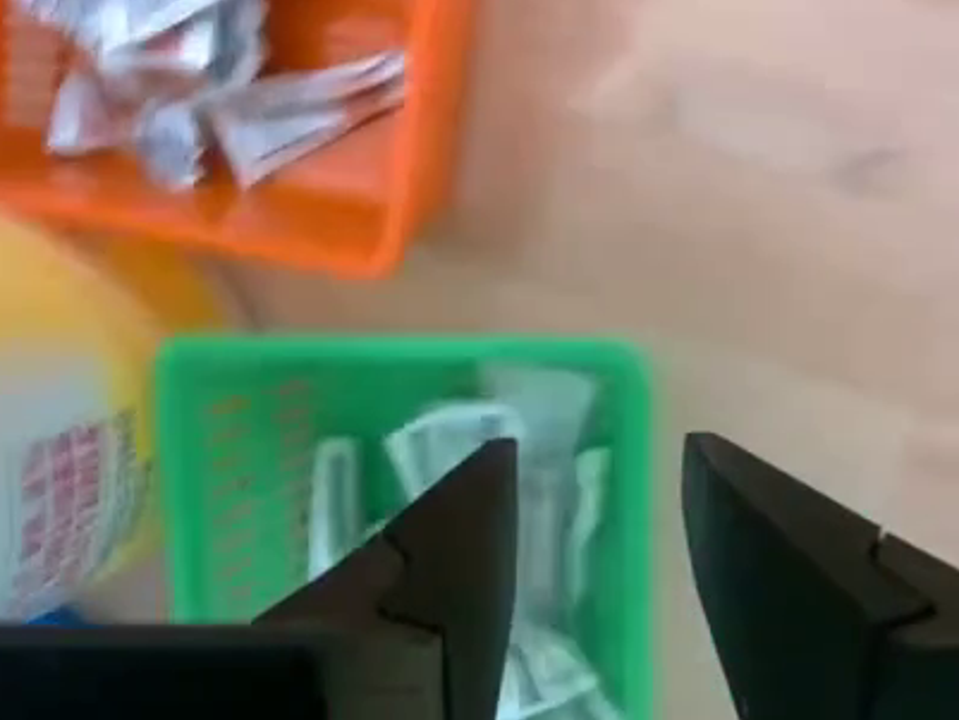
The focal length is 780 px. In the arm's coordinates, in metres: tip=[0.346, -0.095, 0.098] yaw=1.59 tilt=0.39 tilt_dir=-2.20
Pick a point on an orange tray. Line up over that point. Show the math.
Orange tray: at (163, 63)
Spot straight below the gripper: (682, 357)
Offset right in the image ≈ -0.133 m
Offset up in the image ≈ 0.077 m
Image right, in the arm's axes = (cos(yaw), sin(yaw)) = (cos(1.59), sin(1.59)) = (-0.019, 1.000)
Image up, in the arm's axes = (-sin(yaw), cos(yaw)) = (-1.000, -0.019)
Move = offset right × image right + offset up × image up = -0.133 × (-0.019, 1.000) + 0.077 × (-1.000, -0.019) = (-0.074, -0.134) m
Goal = tip + move = (0.346, -0.095) + (-0.074, -0.134) = (0.272, -0.229) m
Distance to move = √((-0.074)² + (-0.134)²) = 0.153 m
Lined up to begin with (within 0.02 m)? 0.153 ≥ 0.02, so no
